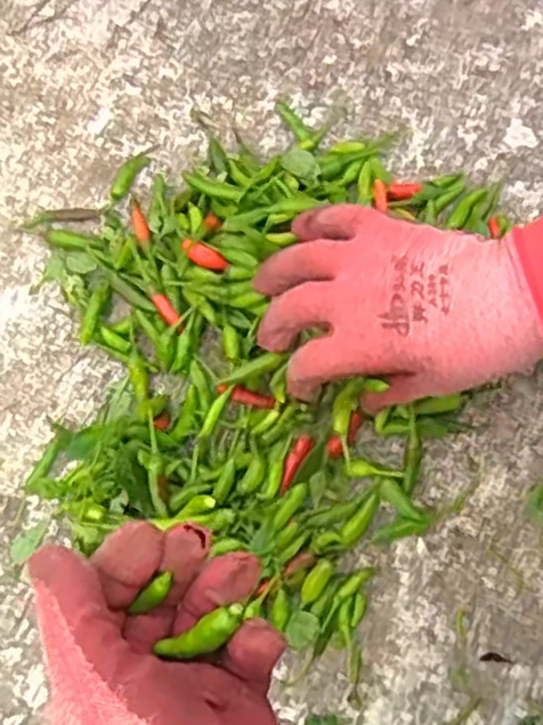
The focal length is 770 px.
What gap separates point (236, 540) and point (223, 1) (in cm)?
35.5

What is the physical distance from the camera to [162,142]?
1.643 ft

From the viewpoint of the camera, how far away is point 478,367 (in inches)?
14.75

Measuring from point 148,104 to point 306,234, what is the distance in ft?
0.544

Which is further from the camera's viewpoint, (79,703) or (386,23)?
(386,23)

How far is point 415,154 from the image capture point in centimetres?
48.8

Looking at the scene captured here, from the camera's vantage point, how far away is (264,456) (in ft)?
1.483

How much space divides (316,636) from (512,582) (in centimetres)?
11.4

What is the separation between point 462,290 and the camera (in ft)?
1.200

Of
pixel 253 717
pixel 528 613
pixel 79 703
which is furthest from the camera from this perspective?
pixel 528 613

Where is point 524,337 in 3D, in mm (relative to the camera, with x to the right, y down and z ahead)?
(116, -12, 362)

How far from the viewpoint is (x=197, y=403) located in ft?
1.478

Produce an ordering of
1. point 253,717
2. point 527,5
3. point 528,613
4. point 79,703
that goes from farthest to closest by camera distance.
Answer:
point 527,5, point 528,613, point 253,717, point 79,703

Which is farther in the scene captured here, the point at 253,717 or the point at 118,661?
the point at 253,717

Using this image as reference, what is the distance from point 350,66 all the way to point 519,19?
11.1 centimetres

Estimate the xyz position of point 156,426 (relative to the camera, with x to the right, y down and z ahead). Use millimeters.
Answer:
(-68, 37, 453)

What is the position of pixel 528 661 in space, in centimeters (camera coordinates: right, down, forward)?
(14.0, 16.3, 44.2)

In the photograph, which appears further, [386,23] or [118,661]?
[386,23]

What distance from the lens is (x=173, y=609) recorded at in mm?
298

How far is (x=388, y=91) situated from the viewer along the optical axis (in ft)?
1.631

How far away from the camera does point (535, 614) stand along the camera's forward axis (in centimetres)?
44.6

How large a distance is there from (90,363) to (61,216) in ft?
0.327

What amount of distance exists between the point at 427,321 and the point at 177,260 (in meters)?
0.169
